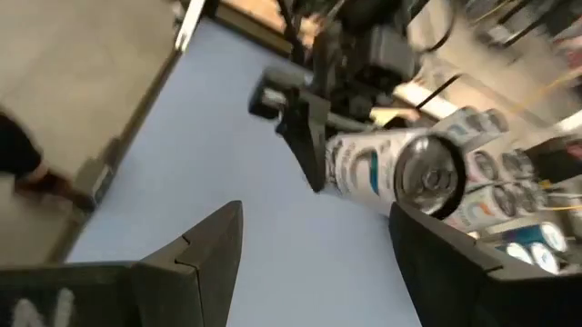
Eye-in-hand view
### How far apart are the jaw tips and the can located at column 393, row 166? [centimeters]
8.3 centimeters

